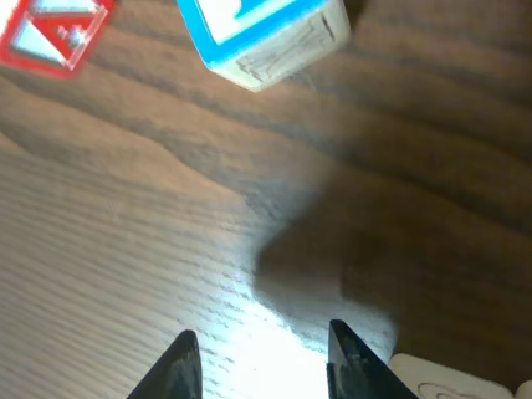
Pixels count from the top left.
wrist frame vert delta from the gripper axis to the cube near [262, 34]	7.0 cm up.
the cube near [262, 34] along-axis offset from fingertips	1.4 cm.
the cube near [262, 34] lateral position vs fingertips	0.2 cm right.
